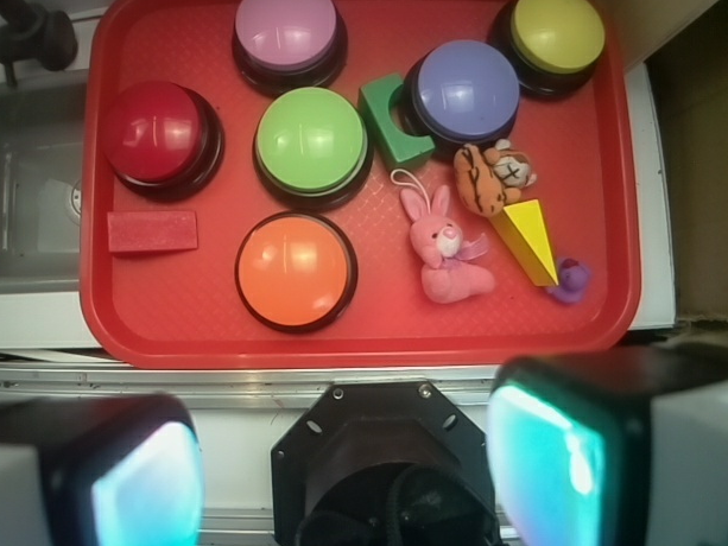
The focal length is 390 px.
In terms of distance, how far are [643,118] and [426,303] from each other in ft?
0.80

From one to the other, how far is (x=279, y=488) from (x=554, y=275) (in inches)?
9.35

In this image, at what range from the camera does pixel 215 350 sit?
27.3 cm

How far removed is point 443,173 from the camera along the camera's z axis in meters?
0.29

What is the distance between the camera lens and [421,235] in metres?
0.27

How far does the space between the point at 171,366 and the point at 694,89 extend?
0.45m

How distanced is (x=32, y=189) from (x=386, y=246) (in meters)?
0.28

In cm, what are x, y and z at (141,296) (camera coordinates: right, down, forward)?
(-16.5, 1.7, 28.0)

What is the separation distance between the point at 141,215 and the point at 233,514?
230 millimetres

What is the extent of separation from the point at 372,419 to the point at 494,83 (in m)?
0.24

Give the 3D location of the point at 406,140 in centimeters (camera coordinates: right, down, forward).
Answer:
(2.9, -8.8, 26.3)

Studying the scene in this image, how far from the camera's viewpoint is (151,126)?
0.25 m

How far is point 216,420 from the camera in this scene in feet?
0.91

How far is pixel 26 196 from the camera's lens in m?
0.28

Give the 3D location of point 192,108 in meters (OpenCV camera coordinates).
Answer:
(-0.116, -0.112, 0.259)

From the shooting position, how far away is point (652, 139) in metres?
0.32

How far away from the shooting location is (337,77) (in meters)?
0.29

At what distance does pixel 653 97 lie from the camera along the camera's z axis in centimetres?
32.6
